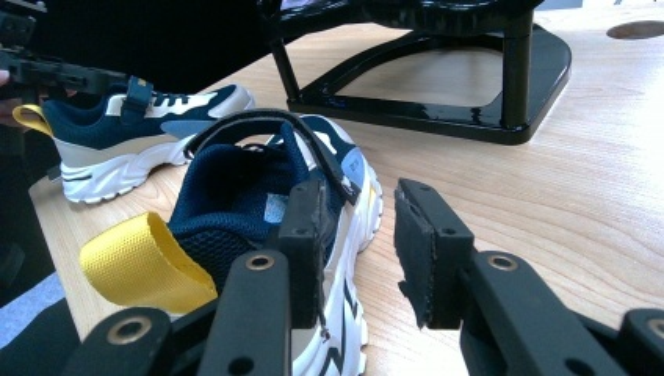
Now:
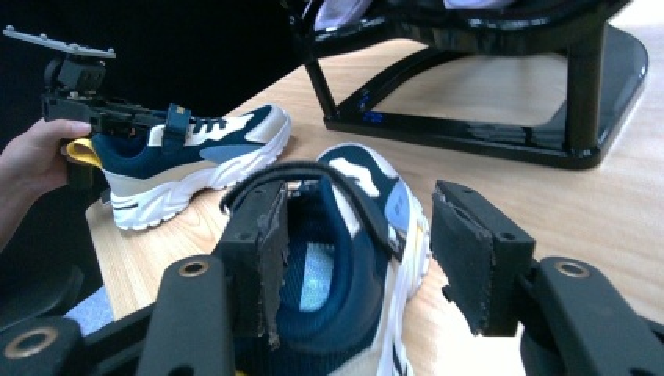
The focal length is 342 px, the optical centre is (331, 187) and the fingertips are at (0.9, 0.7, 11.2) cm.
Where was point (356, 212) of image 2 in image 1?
[314, 153]
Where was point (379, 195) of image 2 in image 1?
[337, 153]
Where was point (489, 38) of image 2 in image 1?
[441, 18]
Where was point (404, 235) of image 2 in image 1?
[358, 189]
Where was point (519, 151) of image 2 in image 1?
[463, 127]
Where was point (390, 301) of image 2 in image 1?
[344, 243]
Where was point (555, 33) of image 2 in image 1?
[495, 13]
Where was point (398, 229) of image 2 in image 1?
[353, 183]
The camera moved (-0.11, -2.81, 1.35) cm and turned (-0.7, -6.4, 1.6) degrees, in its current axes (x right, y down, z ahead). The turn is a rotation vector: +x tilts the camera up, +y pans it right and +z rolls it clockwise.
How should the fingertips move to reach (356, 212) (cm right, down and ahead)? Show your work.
Same point in image 1: (314, 153)
Lens distortion: small
Without the rotation = (314, 153) rotated by (0.7, 6.4, -1.6) degrees = (351, 149)
Disparity in y = 149 − 212 = -63 px
Pixels from centre = 149 − 187 = -38 px
Depth = (focal length × move down − pixels from centre × move ahead) ÷ disparity = (342 × (-2.81) − (-38) × 1.35) ÷ (-63) = (-961.02 − (-51.3)) ÷ (-63) = -909.72 ÷ (-63) = 14.4 cm
Right of the camera = (x − centre x) × depth ÷ focal length = (356 − 331) × 14.4 ÷ 342 = 1.1 cm
Down from the camera = (y − centre y) × depth ÷ focal length = (212 − 187) × 14.4 ÷ 342 = 1.1 cm
Offset = (right, down, depth) − fingertips = (1.1, 1.1, 14.4) − (0.9, 0.7, 11.2) = (0.2, 0.4, 3.2) cm
Between the fingers? no
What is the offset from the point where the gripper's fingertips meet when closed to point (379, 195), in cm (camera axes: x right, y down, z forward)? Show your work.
Same point in image 1: (337, 153)
Lens distortion: small
Without the rotation = (337, 153) rotated by (0.7, 6.4, -1.6) degrees = (374, 148)
Disparity in y = 148 − 195 = -47 px
Pixels from centre = 148 − 187 = -39 px
Depth = (focal length × move down − pixels from centre × move ahead) ÷ disparity = (342 × (-2.81) − (-39) × 1.35) ÷ (-47) = (-961.02 − (-52.65)) ÷ (-47) = -908.37 ÷ (-47) = 19.3 cm
Right of the camera = (x − centre x) × depth ÷ focal length = (379 − 331) × 19.3 ÷ 342 = 2.7 cm
Down from the camera = (y − centre y) × depth ÷ focal length = (195 − 187) × 19.3 ÷ 342 = 0.5 cm
Offset = (right, down, depth) − fingertips = (2.7, 0.5, 19.3) − (0.9, 0.7, 11.2) = (1.8, -0.2, 8.1) cm
Between the fingers? no
